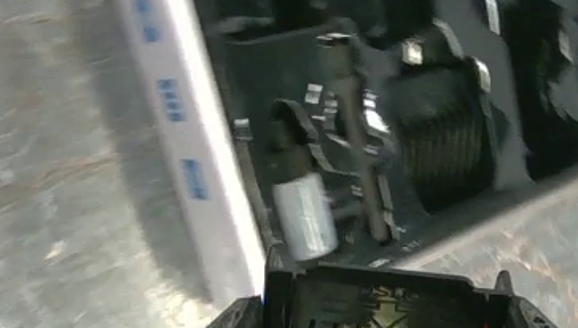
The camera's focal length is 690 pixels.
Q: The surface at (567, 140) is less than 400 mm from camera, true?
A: Yes.
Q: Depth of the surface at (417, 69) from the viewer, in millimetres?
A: 294
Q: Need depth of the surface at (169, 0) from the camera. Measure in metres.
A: 0.232
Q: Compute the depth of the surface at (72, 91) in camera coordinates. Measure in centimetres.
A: 27.7
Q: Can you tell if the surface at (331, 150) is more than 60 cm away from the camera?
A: No.
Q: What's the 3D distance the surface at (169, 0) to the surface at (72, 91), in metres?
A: 0.068
